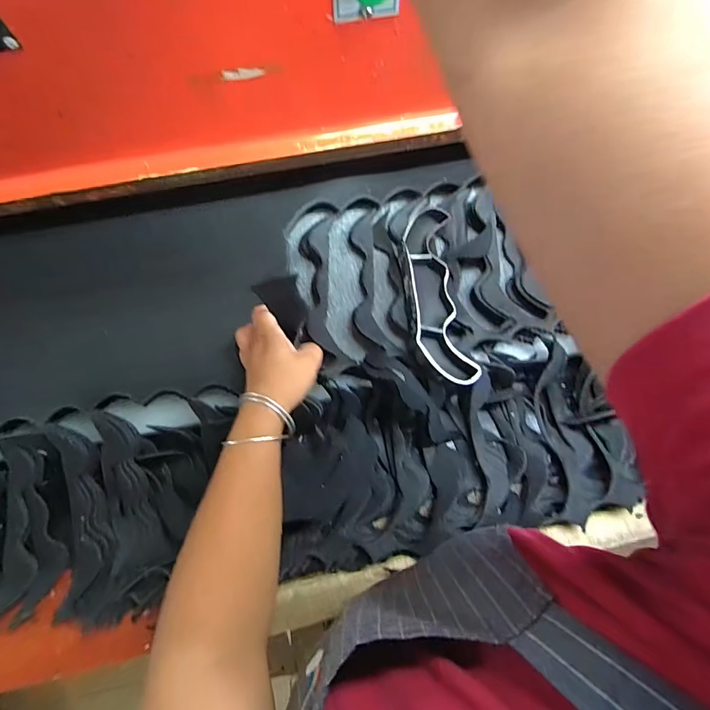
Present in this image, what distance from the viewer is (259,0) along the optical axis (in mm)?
349

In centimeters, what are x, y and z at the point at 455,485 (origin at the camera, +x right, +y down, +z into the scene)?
(11.6, 15.1, 47.2)

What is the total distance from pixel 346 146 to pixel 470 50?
37.4cm

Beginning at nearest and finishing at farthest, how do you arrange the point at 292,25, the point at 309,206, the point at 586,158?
the point at 586,158 < the point at 292,25 < the point at 309,206

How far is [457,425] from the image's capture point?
515mm

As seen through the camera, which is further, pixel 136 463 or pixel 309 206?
pixel 309 206

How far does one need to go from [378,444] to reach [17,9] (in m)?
0.516

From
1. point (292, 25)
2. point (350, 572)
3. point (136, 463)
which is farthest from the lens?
point (136, 463)

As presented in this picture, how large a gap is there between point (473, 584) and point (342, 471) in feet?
0.730

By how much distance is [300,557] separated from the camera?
1.430 ft

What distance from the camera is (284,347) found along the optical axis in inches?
16.63

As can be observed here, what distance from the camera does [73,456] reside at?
45.7 centimetres

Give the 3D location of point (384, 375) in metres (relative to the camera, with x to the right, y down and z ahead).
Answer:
(0.034, 0.023, 0.459)

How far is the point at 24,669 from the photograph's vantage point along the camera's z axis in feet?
1.417

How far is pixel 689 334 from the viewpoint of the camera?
11.4 centimetres

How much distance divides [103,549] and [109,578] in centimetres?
3.1

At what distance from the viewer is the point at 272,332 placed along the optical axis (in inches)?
16.73

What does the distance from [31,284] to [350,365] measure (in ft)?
1.385

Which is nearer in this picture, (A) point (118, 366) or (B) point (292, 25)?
(B) point (292, 25)

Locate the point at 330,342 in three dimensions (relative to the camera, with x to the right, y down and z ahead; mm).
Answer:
(-30, -16, 495)

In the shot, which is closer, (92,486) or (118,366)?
(92,486)

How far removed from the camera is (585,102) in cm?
12.3

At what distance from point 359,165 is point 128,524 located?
0.529 metres
